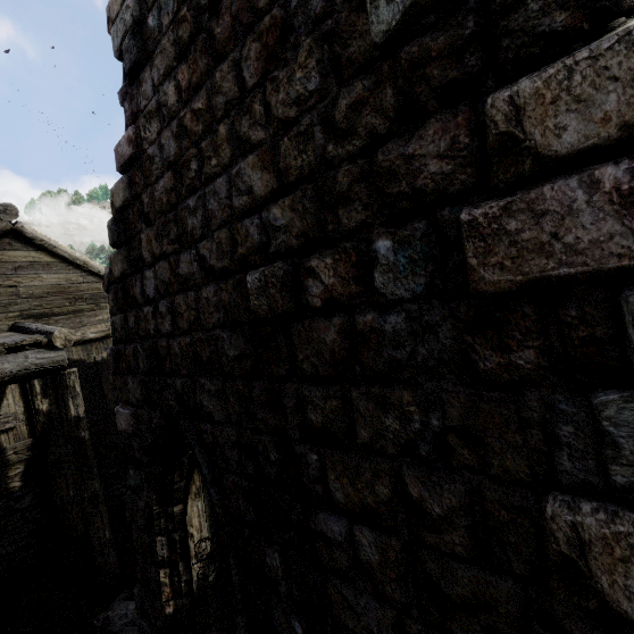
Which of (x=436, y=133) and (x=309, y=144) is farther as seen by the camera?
(x=309, y=144)

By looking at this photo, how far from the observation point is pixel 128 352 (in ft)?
16.0

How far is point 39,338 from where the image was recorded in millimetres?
7782

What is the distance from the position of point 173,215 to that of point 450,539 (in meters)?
3.48

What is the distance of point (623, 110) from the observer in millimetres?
1131

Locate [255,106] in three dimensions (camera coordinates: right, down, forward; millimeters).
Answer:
(-440, -1513, 2562)

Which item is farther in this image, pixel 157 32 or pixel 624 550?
pixel 157 32

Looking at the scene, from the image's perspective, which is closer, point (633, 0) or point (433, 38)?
point (633, 0)

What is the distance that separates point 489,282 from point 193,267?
8.86 feet

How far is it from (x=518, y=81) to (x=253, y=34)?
6.57 ft

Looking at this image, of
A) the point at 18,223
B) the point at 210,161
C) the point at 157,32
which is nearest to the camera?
the point at 210,161

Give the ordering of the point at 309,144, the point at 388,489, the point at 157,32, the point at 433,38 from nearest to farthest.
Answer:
the point at 433,38
the point at 388,489
the point at 309,144
the point at 157,32

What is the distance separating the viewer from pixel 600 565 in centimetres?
129

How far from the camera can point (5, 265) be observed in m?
9.00

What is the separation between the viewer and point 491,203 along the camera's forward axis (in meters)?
1.44

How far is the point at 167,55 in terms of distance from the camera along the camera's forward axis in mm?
3454

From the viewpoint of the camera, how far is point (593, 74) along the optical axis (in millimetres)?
1173

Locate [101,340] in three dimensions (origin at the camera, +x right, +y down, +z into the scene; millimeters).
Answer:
(-6197, 645, 10647)

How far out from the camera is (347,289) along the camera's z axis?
6.87 feet

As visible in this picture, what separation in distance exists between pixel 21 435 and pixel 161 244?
822 cm

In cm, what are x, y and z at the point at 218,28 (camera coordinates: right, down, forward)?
(-77, -228, 281)

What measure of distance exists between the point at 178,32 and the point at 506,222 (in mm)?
3529

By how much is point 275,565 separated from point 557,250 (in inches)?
113
